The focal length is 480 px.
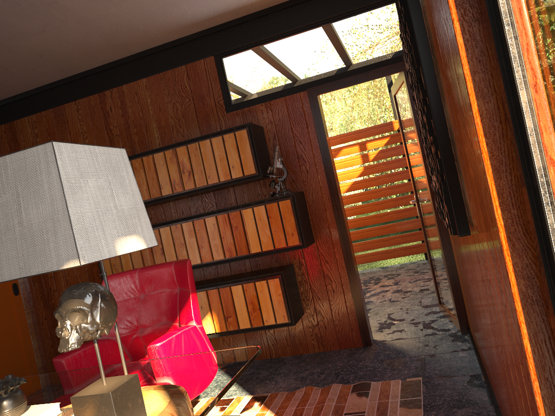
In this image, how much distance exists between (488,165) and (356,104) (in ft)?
36.0

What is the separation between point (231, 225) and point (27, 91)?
2289 mm

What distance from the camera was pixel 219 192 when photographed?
12.3 ft

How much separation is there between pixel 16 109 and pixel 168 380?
3.55 metres

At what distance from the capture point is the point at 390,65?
3.33 meters

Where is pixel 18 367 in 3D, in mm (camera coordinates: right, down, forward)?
(-2204, 1359, 4094)

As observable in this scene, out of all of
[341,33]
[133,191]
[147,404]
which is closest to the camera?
[133,191]

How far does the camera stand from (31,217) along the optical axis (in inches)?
40.9

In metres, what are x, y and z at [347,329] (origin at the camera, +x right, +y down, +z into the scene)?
(0.51, 0.89, 3.53)

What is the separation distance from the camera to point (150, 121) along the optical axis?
12.7 feet

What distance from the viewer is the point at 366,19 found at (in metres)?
3.39

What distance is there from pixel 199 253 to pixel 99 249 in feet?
8.04

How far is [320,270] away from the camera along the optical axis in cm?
356

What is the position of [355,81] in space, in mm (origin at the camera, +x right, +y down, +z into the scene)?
(554, -896, 3403)

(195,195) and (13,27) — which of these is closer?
(13,27)

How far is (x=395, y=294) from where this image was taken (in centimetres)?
493

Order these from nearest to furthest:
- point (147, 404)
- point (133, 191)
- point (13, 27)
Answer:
point (133, 191) < point (147, 404) < point (13, 27)

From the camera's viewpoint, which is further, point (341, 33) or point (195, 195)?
point (195, 195)

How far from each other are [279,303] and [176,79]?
75.4 inches

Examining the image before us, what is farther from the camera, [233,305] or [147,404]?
[233,305]

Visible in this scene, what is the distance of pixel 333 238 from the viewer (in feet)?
11.6

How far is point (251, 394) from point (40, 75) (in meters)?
2.97

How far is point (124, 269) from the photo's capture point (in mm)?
3654
